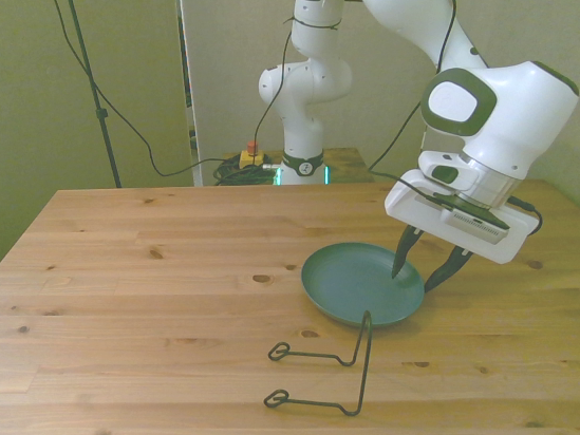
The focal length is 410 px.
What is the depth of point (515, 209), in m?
0.58
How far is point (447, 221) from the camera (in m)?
0.60
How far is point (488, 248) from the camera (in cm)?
59.7
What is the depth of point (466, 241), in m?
0.60
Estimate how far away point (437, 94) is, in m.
0.57
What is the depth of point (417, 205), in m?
0.60
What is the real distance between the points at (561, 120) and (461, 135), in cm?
10.9
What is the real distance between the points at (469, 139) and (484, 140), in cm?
2.1
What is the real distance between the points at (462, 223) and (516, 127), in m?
0.15
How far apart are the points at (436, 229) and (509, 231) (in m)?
0.10
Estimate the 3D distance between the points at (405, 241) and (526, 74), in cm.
26.6
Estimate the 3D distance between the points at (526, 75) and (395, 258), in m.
0.30
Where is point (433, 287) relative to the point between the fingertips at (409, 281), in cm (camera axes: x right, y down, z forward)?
3.1, 0.7, -1.8
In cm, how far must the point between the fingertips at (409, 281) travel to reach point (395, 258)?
5.3
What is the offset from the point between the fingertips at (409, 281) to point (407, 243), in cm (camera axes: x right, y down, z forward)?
-1.8, -6.4, -3.6
